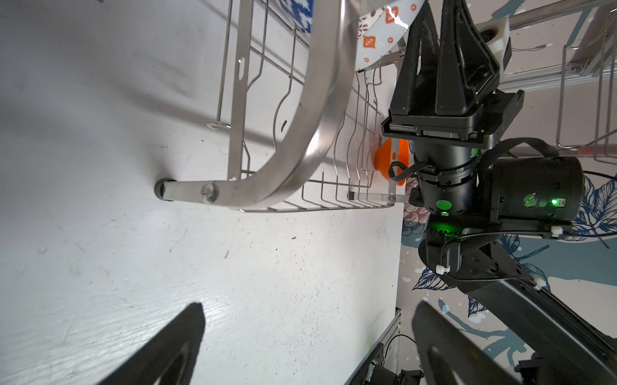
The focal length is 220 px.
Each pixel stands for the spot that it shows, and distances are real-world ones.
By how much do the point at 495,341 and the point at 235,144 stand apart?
0.901 meters

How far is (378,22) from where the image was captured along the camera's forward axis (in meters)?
0.170

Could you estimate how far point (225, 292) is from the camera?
211mm

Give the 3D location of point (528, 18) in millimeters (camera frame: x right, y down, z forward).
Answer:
(272, -194, 266)

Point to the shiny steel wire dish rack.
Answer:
[324, 99]

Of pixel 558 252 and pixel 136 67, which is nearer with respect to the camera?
pixel 136 67

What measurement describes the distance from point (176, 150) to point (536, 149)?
0.338 metres

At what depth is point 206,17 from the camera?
0.181 metres

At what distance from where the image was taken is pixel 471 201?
0.238 m

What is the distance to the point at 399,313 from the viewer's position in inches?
31.07

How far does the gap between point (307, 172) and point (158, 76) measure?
150 mm

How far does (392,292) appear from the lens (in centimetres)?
69.7

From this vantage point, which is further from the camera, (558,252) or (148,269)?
(558,252)

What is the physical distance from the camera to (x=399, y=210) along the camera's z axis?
0.705 metres

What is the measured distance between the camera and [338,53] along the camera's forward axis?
0.067m

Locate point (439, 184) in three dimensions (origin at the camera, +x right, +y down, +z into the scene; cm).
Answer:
(14.1, -0.3, 23.2)

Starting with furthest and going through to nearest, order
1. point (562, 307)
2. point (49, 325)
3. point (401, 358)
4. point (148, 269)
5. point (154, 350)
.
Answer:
point (401, 358) > point (562, 307) > point (148, 269) > point (49, 325) > point (154, 350)

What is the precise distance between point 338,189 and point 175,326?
32.0 centimetres
